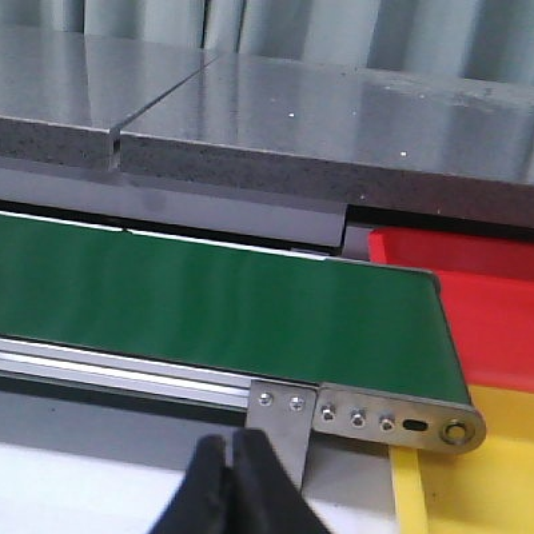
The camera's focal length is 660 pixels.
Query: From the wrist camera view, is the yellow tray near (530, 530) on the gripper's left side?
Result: No
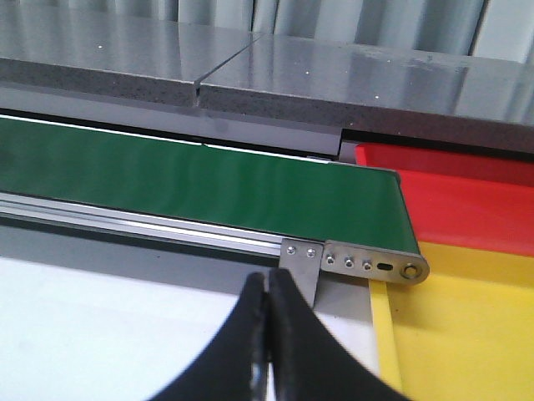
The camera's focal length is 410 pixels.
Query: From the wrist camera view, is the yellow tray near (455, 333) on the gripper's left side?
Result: No
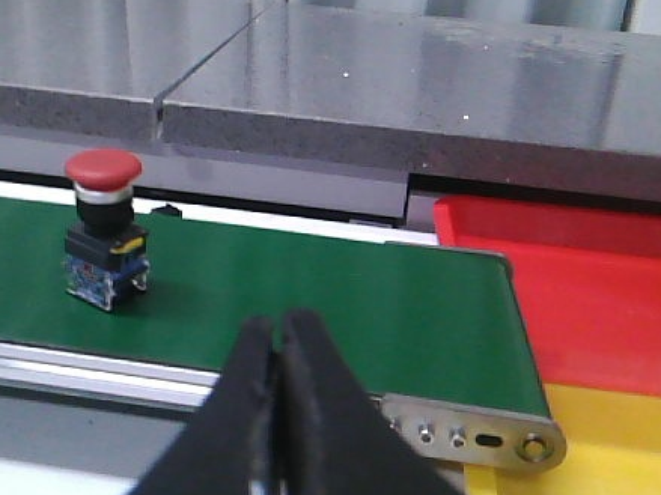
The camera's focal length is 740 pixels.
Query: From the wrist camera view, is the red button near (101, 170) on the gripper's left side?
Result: Yes
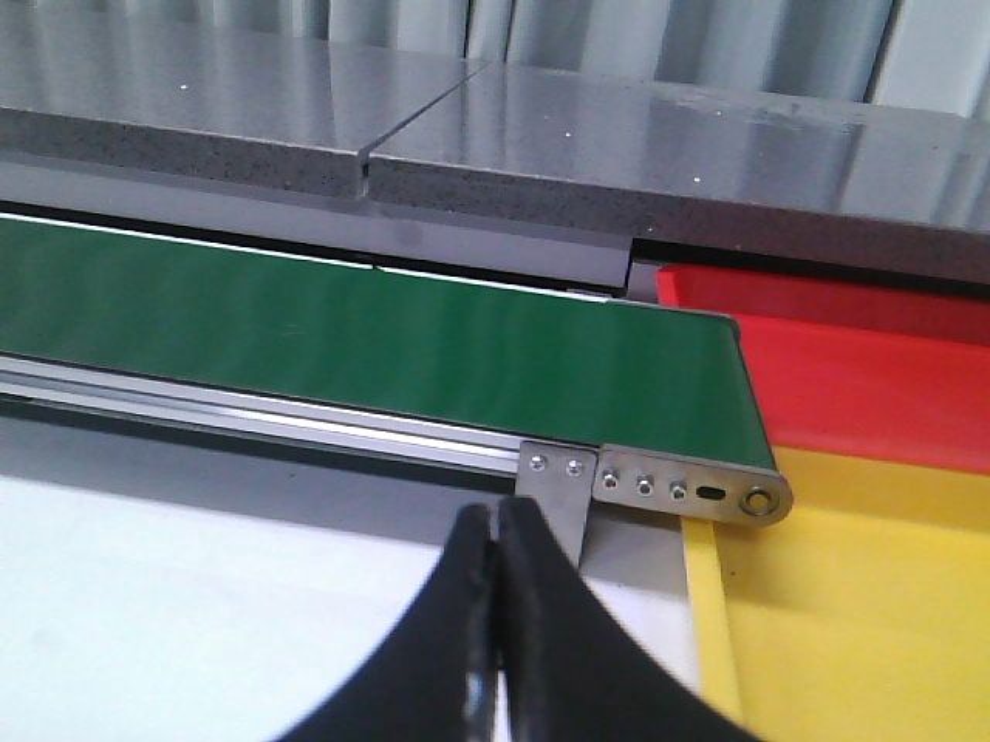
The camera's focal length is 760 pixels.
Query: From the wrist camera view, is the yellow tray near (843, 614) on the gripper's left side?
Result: No
